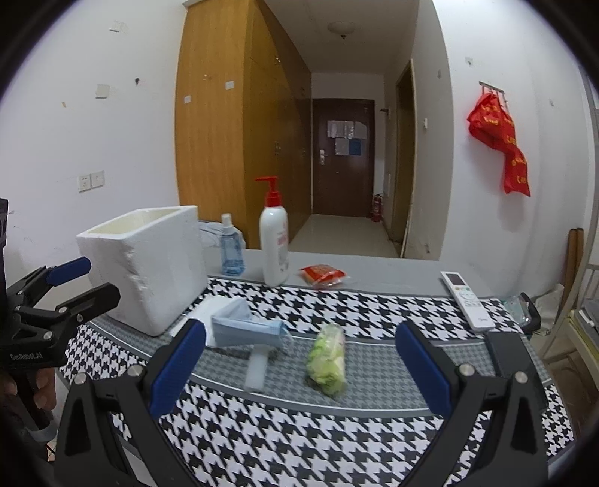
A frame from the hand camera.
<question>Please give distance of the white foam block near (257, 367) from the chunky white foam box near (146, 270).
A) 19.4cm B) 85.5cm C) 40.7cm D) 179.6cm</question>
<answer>A) 19.4cm</answer>
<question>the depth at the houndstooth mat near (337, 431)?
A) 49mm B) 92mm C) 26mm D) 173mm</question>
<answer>D) 173mm</answer>
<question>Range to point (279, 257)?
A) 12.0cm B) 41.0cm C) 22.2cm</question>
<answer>B) 41.0cm</answer>
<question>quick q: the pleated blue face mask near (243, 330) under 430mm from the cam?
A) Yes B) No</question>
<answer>A) Yes</answer>
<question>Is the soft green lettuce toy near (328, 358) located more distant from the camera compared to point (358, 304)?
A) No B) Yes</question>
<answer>A) No</answer>
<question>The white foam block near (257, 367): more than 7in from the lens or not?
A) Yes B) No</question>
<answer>A) Yes</answer>
